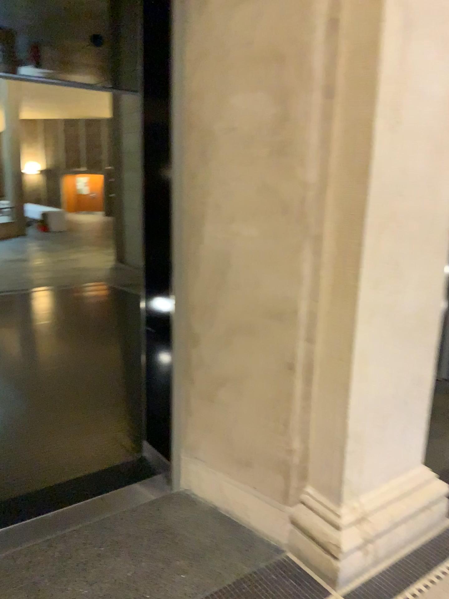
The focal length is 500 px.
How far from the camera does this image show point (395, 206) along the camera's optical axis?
176 cm

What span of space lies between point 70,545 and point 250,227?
1.48 meters

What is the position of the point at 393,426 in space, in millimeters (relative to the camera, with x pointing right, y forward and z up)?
(694, 2049, -545)

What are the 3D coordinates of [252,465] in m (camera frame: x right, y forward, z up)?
(0.12, 2.12, -0.73)

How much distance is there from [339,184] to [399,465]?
1229 mm

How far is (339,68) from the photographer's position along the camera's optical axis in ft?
5.43

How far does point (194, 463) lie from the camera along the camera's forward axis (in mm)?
2354

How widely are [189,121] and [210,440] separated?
1385 mm

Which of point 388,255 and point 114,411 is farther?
point 114,411

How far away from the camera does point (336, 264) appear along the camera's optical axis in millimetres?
1789

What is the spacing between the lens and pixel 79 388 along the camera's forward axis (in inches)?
145

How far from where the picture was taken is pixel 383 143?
1.73 m

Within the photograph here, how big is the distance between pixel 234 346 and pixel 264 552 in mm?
848

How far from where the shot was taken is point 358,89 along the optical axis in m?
1.64

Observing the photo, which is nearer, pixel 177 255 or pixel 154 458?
pixel 177 255

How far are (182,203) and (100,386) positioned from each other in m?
2.13

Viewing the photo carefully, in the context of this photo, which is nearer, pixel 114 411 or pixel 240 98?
pixel 240 98

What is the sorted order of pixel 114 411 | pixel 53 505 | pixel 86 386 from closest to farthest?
1. pixel 53 505
2. pixel 114 411
3. pixel 86 386

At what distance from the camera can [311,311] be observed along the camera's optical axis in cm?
188

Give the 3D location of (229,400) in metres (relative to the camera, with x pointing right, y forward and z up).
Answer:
(0.02, 2.15, -0.46)

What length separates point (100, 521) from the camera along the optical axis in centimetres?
219

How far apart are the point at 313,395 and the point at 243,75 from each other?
4.07 ft

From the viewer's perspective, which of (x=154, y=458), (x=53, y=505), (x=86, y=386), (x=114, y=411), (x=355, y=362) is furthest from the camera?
(x=86, y=386)
